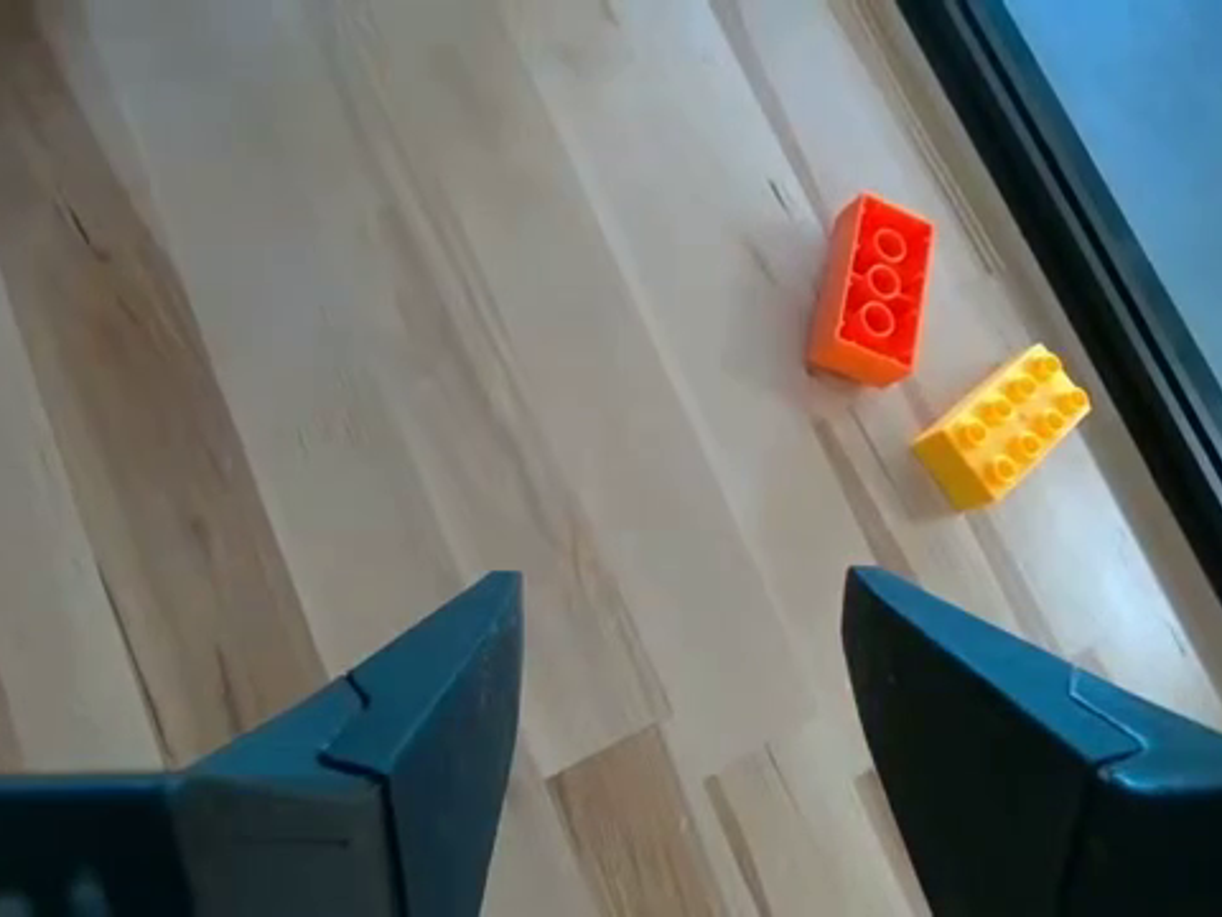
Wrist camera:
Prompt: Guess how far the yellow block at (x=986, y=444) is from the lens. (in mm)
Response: 297

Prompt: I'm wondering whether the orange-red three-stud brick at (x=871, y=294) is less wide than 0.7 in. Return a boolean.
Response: false

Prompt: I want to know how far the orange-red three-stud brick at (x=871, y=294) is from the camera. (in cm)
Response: 29.9

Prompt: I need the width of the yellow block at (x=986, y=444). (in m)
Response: 0.034

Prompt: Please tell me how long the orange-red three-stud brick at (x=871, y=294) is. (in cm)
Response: 6.9

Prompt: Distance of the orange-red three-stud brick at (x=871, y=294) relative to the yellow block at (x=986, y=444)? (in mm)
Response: 68

